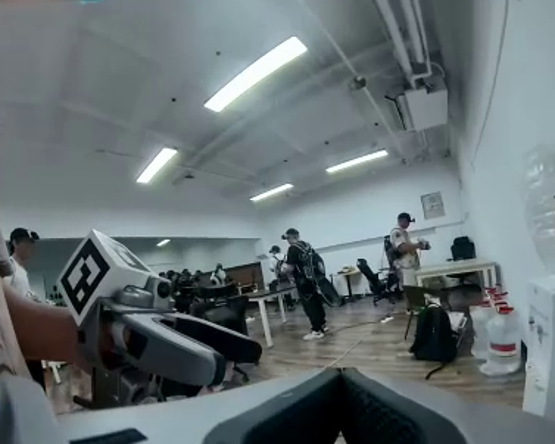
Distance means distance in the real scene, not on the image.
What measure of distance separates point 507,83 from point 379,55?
74.39 inches

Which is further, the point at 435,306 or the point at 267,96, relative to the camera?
the point at 267,96

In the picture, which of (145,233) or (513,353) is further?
(145,233)

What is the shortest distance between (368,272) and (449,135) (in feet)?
10.716

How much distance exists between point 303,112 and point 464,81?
2.444m

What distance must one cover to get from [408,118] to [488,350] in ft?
10.137

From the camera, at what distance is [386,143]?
13.983 ft

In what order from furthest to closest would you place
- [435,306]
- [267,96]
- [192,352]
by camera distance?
[267,96], [435,306], [192,352]

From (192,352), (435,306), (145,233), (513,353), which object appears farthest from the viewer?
(145,233)

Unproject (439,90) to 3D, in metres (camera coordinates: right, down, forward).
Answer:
(1.816, -1.699, 2.079)

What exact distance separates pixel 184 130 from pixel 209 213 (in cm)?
259.5

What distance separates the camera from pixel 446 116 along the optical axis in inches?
98.70

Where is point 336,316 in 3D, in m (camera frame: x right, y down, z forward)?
(1.079, 1.830, 3.925)

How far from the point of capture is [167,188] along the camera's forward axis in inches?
219.20

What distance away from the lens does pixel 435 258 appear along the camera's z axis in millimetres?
3962

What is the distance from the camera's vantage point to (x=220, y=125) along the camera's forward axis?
396.2cm

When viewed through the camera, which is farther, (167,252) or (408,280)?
(167,252)

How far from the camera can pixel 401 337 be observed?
2177 mm

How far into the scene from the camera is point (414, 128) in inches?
114.46

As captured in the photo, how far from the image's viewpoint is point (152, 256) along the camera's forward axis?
5830mm

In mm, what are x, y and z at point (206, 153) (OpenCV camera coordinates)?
(-1485, -1418, 4741)

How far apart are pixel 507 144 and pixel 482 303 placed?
4.474 ft

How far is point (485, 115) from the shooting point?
1442mm
